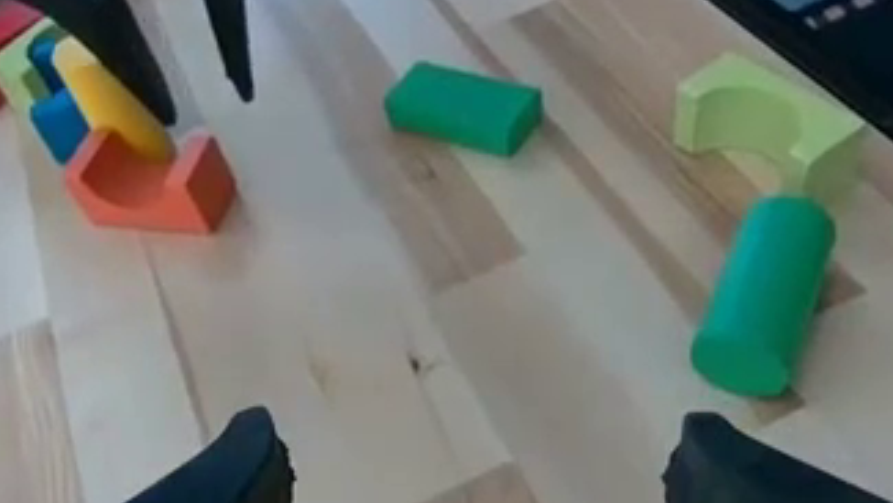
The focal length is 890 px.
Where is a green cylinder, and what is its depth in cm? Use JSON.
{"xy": [748, 347], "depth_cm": 25.9}
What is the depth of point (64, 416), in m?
0.323
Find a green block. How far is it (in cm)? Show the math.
Pixel: (468, 108)
Edges: (393, 91), (535, 126)
Size in the image = √((535 - 393)² + (126 - 91)²) = 146 px
True size ≈ 6.2 cm
Depth = focal length · true size / size in the image = 890 · 6.2 / 146 = 37.8 cm
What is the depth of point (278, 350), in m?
0.323
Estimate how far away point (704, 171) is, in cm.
33.7
